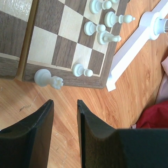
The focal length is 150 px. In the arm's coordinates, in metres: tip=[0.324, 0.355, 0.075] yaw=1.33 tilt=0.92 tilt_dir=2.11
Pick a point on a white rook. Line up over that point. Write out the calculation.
White rook: at (46, 77)
Going straight down, the gripper lands at: (37, 90)
Error right in the image ≈ -0.011 m (as if seen from straight overhead; perspective puts the point's pixel right of the landing spot)
Error up in the image ≈ 0.025 m
Image right, in the arm's axes = (cos(yaw), sin(yaw)) = (cos(1.33), sin(1.33)) = (0.238, 0.971)
Image up, in the arm's axes = (-sin(yaw), cos(yaw)) = (-0.971, 0.238)
Move = error right × image right + error up × image up = -0.011 × (0.238, 0.971) + 0.025 × (-0.971, 0.238) = (-0.027, -0.005) m
Goal = tip + move = (0.324, 0.355) + (-0.027, -0.005) = (0.297, 0.350) m
Distance to move = √((-0.027)² + (-0.005)²) = 0.027 m
Already lined up (within 0.02 m)? 0.027 ≥ 0.02, so no
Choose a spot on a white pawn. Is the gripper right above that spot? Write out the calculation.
White pawn: at (80, 70)
Going straight down, the gripper lands at: (37, 90)
Error right in the image ≈ 0.037 m
Error up in the image ≈ 0.026 m
Image right, in the arm's axes = (cos(yaw), sin(yaw)) = (cos(1.33), sin(1.33)) = (0.238, 0.971)
Image up, in the arm's axes = (-sin(yaw), cos(yaw)) = (-0.971, 0.238)
Move = error right × image right + error up × image up = 0.037 × (0.238, 0.971) + 0.026 × (-0.971, 0.238) = (-0.016, 0.042) m
Goal = tip + move = (0.324, 0.355) + (-0.016, 0.042) = (0.308, 0.397) m
Distance to move = √((-0.016)² + 0.042²) = 0.045 m
Lined up (within 0.02 m)? 0.045 ≥ 0.02, so no
